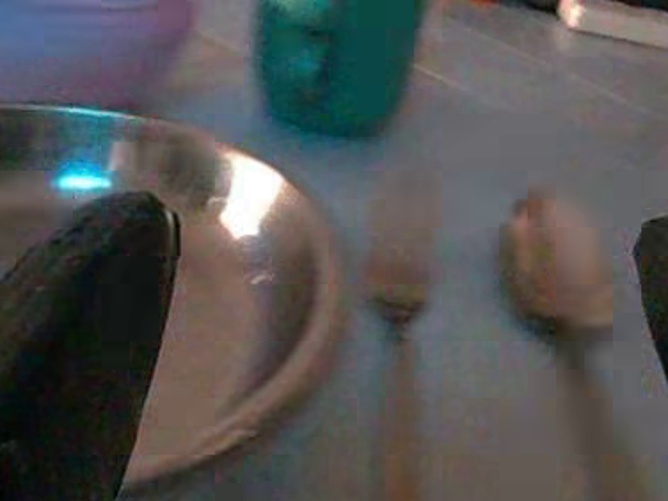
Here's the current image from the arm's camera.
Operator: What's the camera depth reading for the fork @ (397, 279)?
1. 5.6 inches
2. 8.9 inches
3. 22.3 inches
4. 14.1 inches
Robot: 2
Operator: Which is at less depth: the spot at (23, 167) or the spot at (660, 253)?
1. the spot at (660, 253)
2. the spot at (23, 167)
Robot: 1
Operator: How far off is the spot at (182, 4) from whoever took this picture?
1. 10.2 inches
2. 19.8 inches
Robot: 1
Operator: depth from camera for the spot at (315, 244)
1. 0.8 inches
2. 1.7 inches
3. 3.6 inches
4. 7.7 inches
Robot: 4
